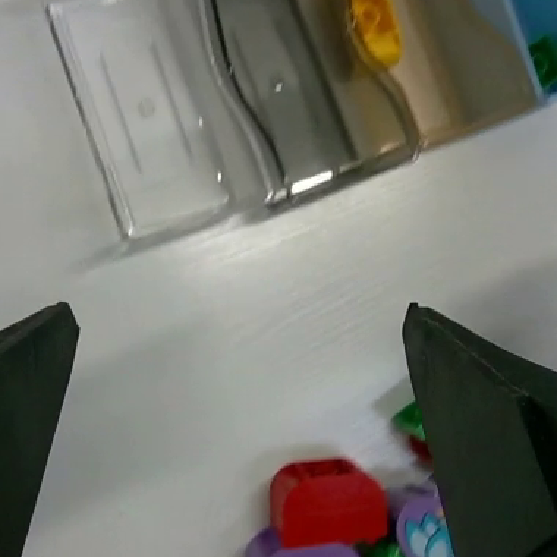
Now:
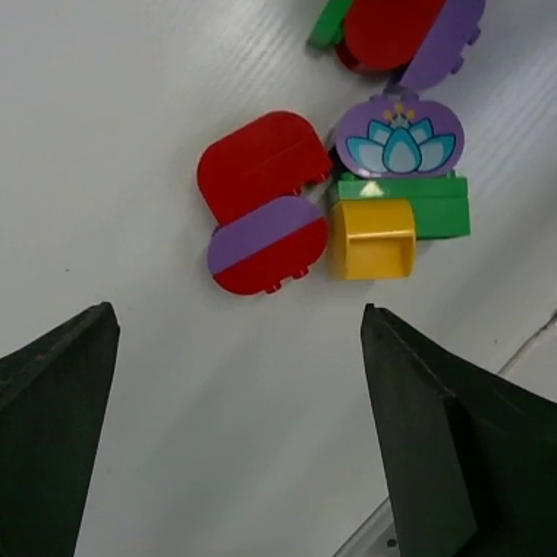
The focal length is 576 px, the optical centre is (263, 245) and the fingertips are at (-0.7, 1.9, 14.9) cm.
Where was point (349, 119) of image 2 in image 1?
[413, 505]
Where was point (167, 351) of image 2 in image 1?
out of view
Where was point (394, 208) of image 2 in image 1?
out of view
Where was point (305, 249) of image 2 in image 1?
out of view
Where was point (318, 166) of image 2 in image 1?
[377, 529]
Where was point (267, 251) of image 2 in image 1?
out of view
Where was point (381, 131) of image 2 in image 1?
[431, 524]
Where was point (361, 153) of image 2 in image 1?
[412, 536]
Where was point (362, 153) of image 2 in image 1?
[413, 536]
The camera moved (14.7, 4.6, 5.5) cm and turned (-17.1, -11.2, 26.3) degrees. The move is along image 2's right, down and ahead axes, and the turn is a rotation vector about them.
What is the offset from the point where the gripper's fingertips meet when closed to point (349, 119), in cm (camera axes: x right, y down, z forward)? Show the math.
Match in image 1: (413, 505)
Lens distortion: small
Corrected for the turn = (413, 505) rotated by (17.1, 11.2, -26.3) degrees = (589, 218)
Parallax in x = 589 - 349 = 240 px
Pixels from centre = 589 - 263 = 326 px
Depth = (focal length * move right - pixels from centre * move ahead) / parallax = (576 * 14.7 - 326 * 5.5) / 240 = (8467.2 - 1793) / 240 = 6674.2 / 240 = 27.8 cm
Right of the camera = (x - centre x) * depth / focal length = (349 - 263) * 27.8 / 576 = 4.2 cm
Down from the camera = (y - centre y) * depth / focal length = (119 - 245) * 27.8 / 576 = -6.1 cm
From the fingertips = (right, down, depth) - fingertips = (4.2, -6.1, 27.8) - (-0.7, 1.9, 14.9) = (4.9, -8.0, 12.9) cm
Is that point where the fingertips would close? no
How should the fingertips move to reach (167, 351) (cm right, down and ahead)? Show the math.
Match in image 1: out of view, so can't triangulate
Depth by eye ≈ 32.7 cm
Right of the camera = (x - centre x) * depth / focal length = (167 - 263) * 32.7 / 576 = -5.5 cm
Down from the camera = (y - centre y) * depth / focal length = (351 - 245) * 32.7 / 576 = 6.0 cm
From the fingertips = (right, down, depth) - fingertips = (-5.5, 6.0, 32.7) - (-0.7, 1.9, 14.9) = (-4.8, 4.1, 17.8) cm
Is that point where the fingertips would close? no
